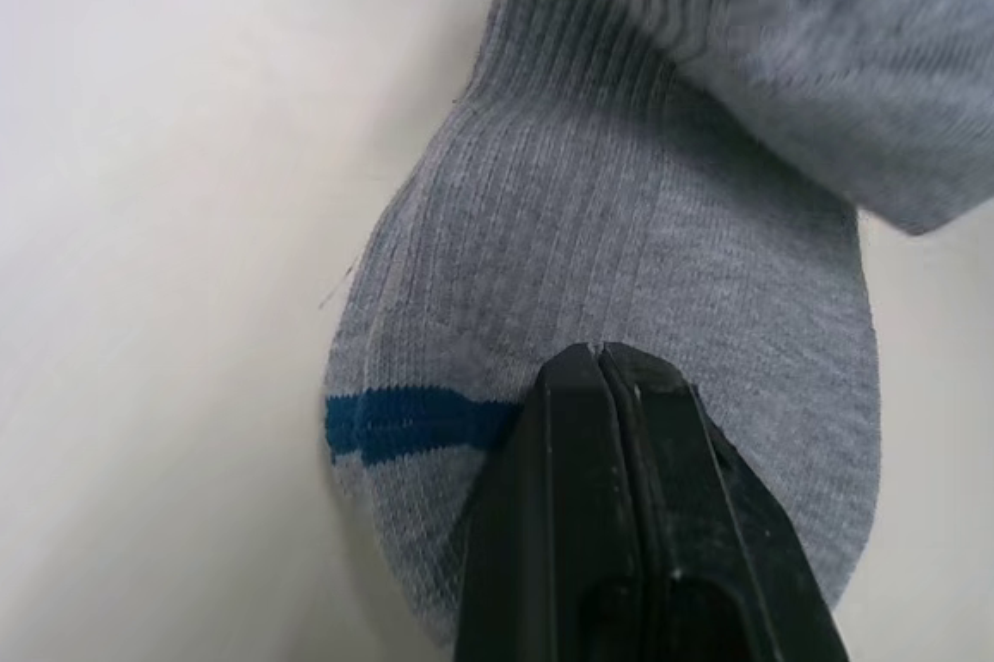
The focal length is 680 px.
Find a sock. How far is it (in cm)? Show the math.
Position in the image: (594, 198)
Edges: (425, 154), (874, 349)
Size in pixels = √((874 - 425)² + (349 - 154)²) = 490 px
True size ≈ 7.9 cm
Depth = focal length × true size / size in pixels = 680 × 7.9 / 490 = 11.0 cm
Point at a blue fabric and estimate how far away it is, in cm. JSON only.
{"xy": [384, 425], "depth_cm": 8.3}
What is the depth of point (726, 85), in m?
0.103
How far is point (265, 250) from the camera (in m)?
0.121
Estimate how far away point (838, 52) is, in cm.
9.0
